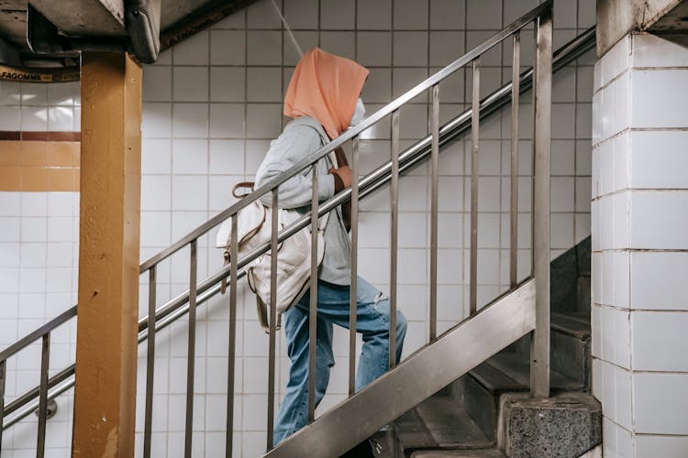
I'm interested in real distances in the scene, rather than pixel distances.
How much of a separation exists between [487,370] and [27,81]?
8.67ft

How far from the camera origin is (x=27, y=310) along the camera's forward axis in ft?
9.50

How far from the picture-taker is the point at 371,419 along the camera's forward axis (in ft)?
6.13

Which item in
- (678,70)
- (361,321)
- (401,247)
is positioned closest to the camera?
(678,70)

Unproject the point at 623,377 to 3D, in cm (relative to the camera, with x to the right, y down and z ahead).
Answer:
(84, 45, 168)

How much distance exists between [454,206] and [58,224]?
2.06 m

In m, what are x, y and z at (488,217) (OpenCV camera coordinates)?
(0.75, -0.06, 2.90)

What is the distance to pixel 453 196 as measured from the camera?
290cm

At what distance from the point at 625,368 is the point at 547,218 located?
51 cm

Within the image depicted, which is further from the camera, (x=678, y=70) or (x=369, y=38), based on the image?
(x=369, y=38)

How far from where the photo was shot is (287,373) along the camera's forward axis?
2889 millimetres

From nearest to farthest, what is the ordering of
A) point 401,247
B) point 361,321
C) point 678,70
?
point 678,70, point 361,321, point 401,247

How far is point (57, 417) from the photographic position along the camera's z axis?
9.36 feet

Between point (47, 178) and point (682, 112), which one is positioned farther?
point (47, 178)

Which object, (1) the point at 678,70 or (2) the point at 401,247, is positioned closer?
(1) the point at 678,70

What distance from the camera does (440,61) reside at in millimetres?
2902

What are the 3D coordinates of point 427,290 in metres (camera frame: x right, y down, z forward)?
(0.43, 0.32, 2.91)

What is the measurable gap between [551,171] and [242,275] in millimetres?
1651

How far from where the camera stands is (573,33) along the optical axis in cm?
287

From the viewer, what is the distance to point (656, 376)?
164 cm

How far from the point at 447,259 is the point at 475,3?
134cm

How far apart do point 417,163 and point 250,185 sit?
863 millimetres

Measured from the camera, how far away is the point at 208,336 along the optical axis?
290 cm
